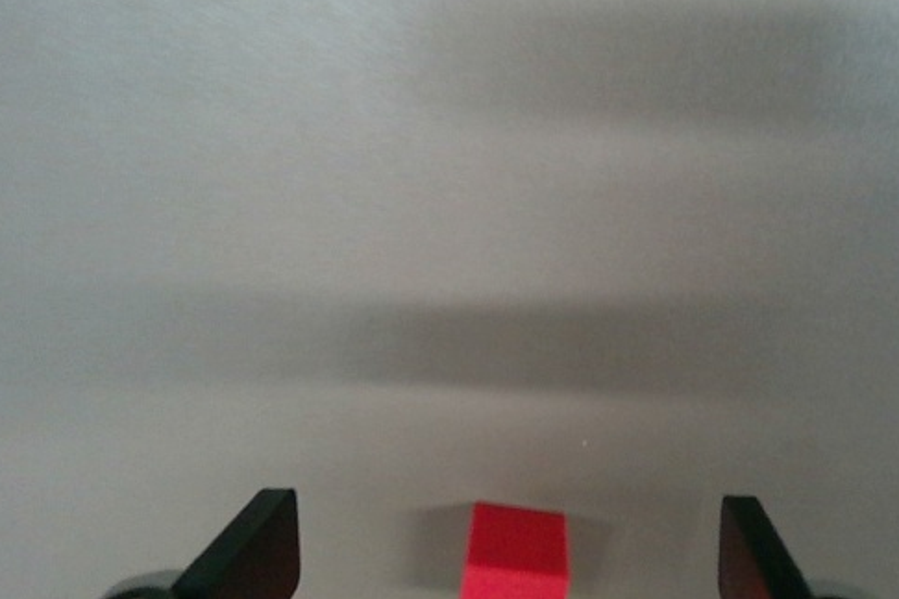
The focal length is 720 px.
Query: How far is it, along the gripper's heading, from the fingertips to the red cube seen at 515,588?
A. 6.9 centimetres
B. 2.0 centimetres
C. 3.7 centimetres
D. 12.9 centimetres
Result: A. 6.9 centimetres
